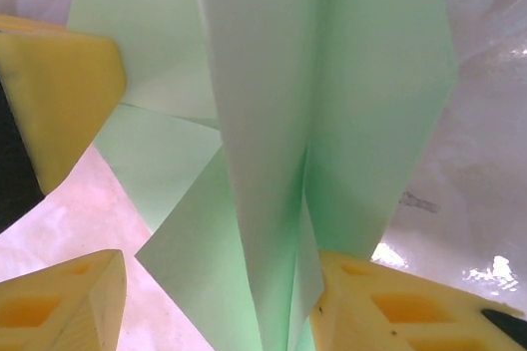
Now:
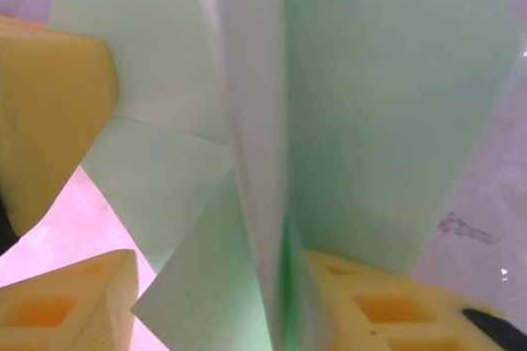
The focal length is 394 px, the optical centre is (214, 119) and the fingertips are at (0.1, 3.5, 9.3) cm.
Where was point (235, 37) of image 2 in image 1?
[223, 39]
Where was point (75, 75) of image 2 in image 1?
[91, 71]
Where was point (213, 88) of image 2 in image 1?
[206, 83]
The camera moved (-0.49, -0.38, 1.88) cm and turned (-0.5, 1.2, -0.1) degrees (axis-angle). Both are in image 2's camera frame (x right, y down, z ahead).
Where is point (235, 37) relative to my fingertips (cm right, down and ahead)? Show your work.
Match in image 1: (223, 39)
Lens distortion: small
Corrected for the turn = (223, 39) rotated by (0.5, -1.2, 0.1) degrees = (215, 35)
Disparity in x = 215 - 235 = -20 px
Pixels from centre = 215 - 214 = 1 px
Depth = (focal length × move right - pixels from centre × move ahead) / disparity = (394 × (-0.49) - 1 × 1.88) / (-20) = (-193.06 - 1.88) / (-20) = -194.94 / (-20) = 9.7 cm
Right of the camera = (x - centre x) × depth / focal length = (235 - 214) × 9.7 / 394 = 0.5 cm
Down from the camera = (y - centre y) × depth / focal length = (37 - 119) × 9.7 / 394 = -2.0 cm
From the fingertips = (right, down, depth) - fingertips = (0.5, -2.0, 9.7) - (0.1, 3.5, 9.3) = (0.4, -5.5, 0.4) cm
Between the fingers? no
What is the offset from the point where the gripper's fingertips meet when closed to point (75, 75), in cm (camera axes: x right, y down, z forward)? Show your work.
Match in image 1: (91, 71)
Lens distortion: small
Corrected for the turn = (91, 71) rotated by (0.5, -1.2, 0.1) degrees = (82, 67)
Disparity in y = 67 - 75 = -8 px, too small to triangulate
Depth by eye ≈ 8.3 cm
Right of the camera = (x - centre x) × depth / focal length = (75 - 214) × 8.3 / 394 = -2.9 cm
Down from the camera = (y - centre y) × depth / focal length = (75 - 119) × 8.3 / 394 = -0.9 cm
From the fingertips = (right, down, depth) - fingertips = (-2.9, -0.9, 8.3) - (0.1, 3.5, 9.3) = (-3.0, -4.4, -1.0) cm
Between the fingers? no
